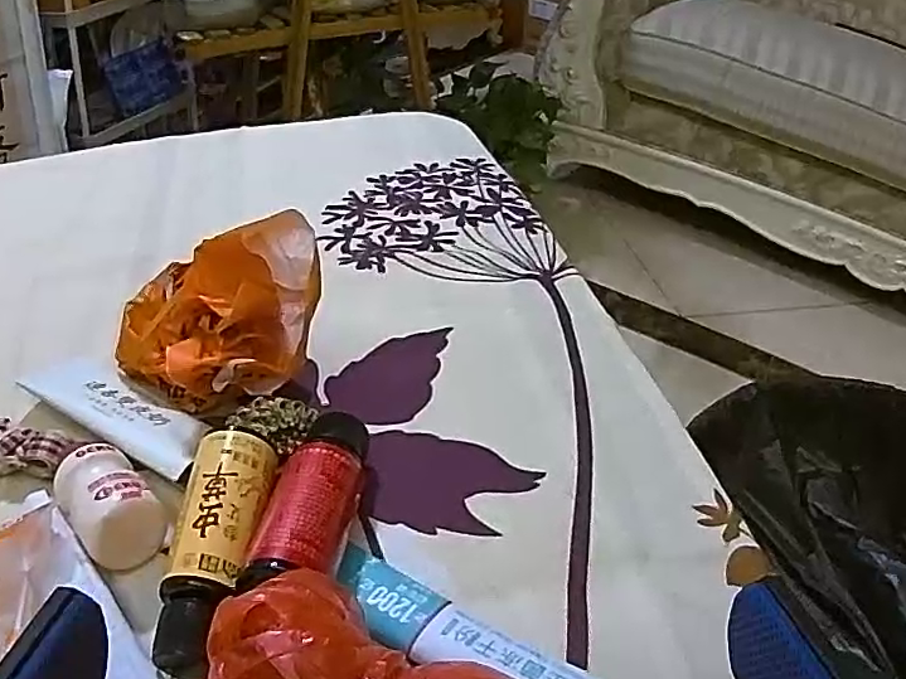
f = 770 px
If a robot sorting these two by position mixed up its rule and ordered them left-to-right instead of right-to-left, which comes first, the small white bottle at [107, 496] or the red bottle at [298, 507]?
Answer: the small white bottle
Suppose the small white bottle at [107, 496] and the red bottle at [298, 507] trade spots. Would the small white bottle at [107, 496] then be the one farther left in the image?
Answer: no
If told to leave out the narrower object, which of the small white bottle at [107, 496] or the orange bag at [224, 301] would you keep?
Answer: the orange bag
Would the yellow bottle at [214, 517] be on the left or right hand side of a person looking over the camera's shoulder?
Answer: left
